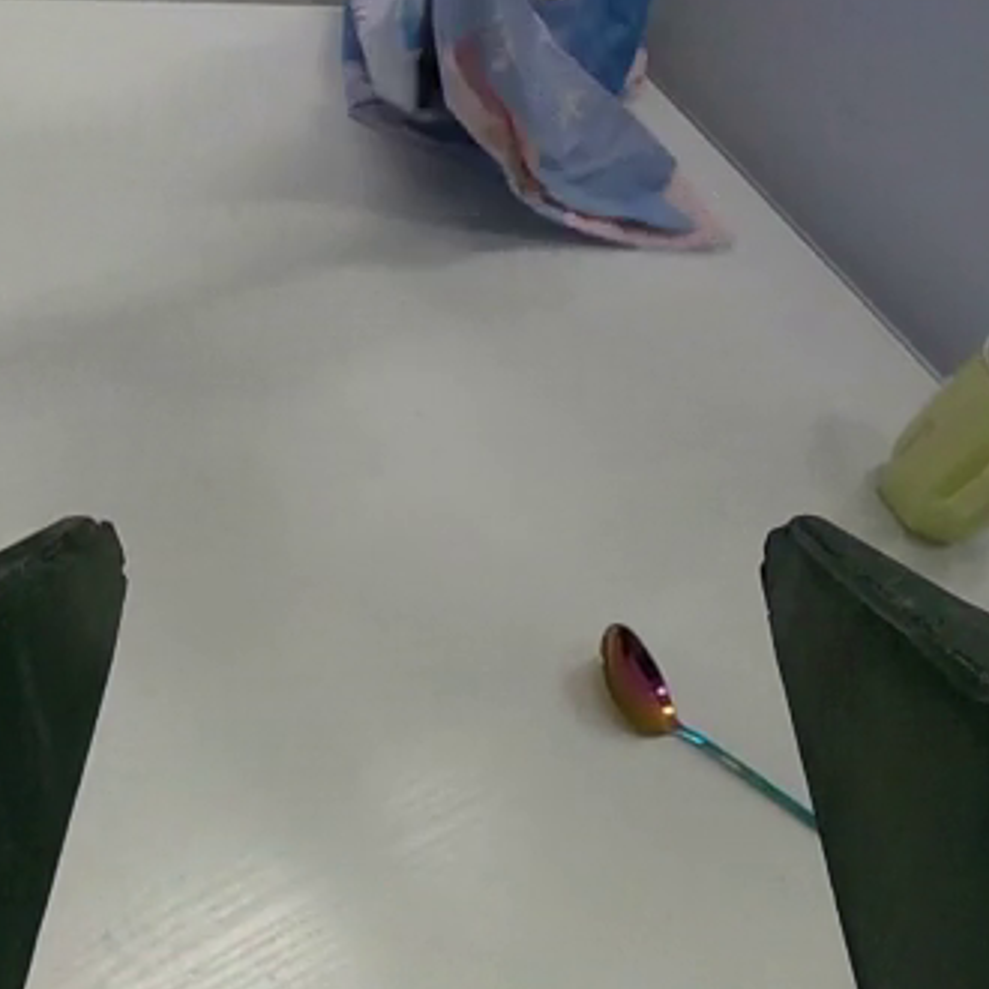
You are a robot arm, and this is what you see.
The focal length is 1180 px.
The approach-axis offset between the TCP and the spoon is 5.5 inches.
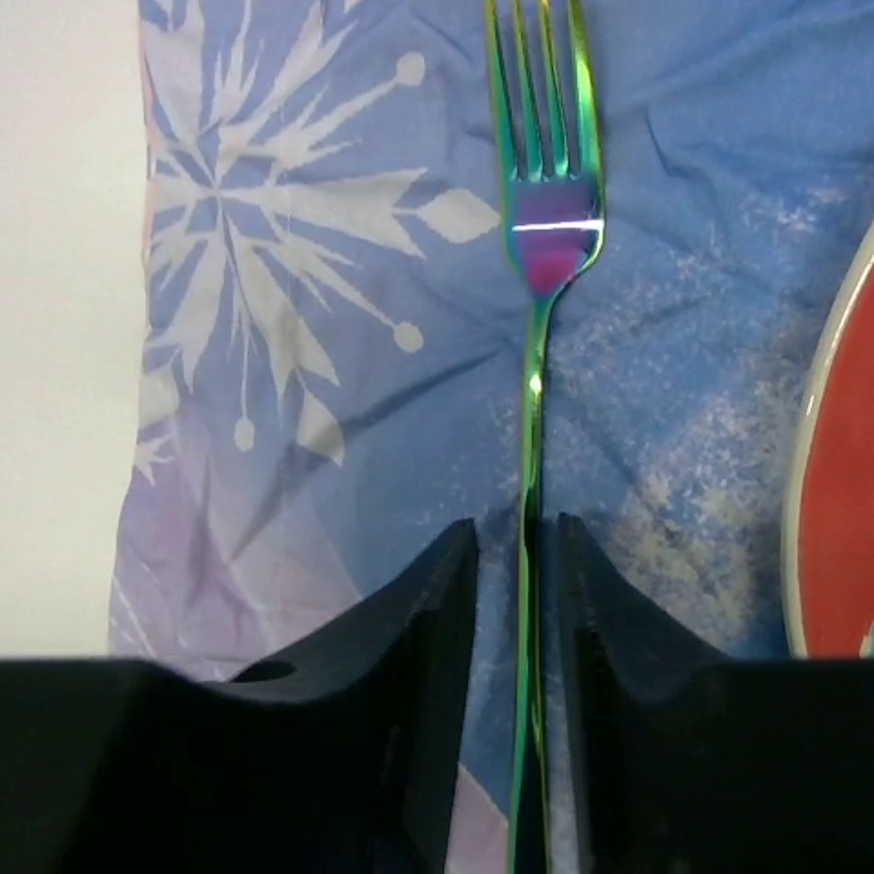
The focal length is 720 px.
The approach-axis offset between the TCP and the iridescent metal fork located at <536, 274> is 1.6 inches.
